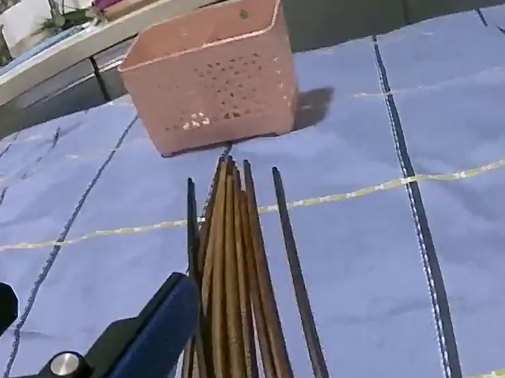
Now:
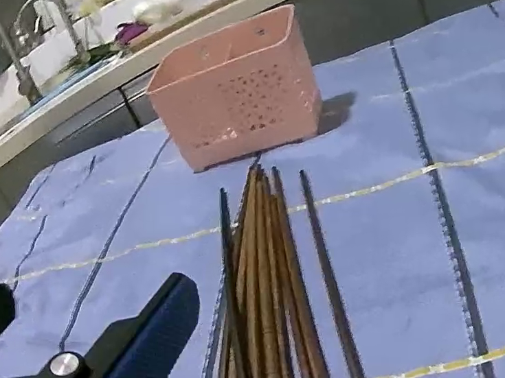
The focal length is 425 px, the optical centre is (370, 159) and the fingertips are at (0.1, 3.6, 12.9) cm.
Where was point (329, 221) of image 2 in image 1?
[300, 226]
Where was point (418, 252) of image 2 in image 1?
[394, 269]
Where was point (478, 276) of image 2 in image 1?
[455, 301]
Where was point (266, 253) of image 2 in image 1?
[234, 254]
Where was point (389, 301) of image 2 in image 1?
[363, 318]
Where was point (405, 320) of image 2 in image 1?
[378, 339]
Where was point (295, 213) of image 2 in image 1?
[266, 213]
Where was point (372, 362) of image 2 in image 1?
out of view
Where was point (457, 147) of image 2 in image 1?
[439, 159]
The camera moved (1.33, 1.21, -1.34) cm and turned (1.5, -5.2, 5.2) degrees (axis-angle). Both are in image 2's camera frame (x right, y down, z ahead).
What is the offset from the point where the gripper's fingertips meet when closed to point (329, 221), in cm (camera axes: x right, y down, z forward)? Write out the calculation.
Match in image 1: (300, 226)
Lens distortion: small
With the camera's turn undone = (300, 226) rotated by (-1.5, 5.2, -5.2) degrees = (346, 241)
Shift in y = 241 − 221 = 20 px
Pixels from centre = 241 − 159 = 82 px
Depth = (focal length × move down − pixels from centre × move ahead) / shift = (425 × 1.21 − 82 × (-1.34)) / 20 = (514.25 − (-109.88)) / 20 = 624.13 / 20 = 31.2 cm
Right of the camera = (x − centre x) × depth / focal length = (329 − 370) × 31.2 / 425 = -3.0 cm
Down from the camera = (y − centre y) × depth / focal length = (221 − 159) × 31.2 / 425 = 4.6 cm
From the fingertips = (right, down, depth) − fingertips = (-3.0, 4.6, 31.2) − (0.1, 3.6, 12.9) = (-3.1, 1.0, 18.3) cm
Between the fingers? no
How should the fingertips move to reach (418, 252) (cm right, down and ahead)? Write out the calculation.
Match in image 1: (394, 269)
Lens distortion: small
With the camera's turn undone = (394, 269) rotated by (-1.5, 5.2, -5.2) degrees = (444, 278)
Shift in x = 444 − 418 = 26 px
Pixels from centre = 444 − 370 = 74 px
Depth = (focal length × move right − pixels from centre × move ahead) / shift = (425 × 1.33 − 74 × (-1.34)) / 26 = (565.25 − (-99.16)) / 26 = 664.41 / 26 = 25.6 cm
Right of the camera = (x − centre x) × depth / focal length = (418 − 370) × 25.6 / 425 = 2.9 cm
Down from the camera = (y − centre y) × depth / focal length = (252 − 159) × 25.6 / 425 = 5.6 cm
From the fingertips = (right, down, depth) − fingertips = (2.9, 5.6, 25.6) − (0.1, 3.6, 12.9) = (2.8, 2.0, 12.7) cm
Between the fingers? no
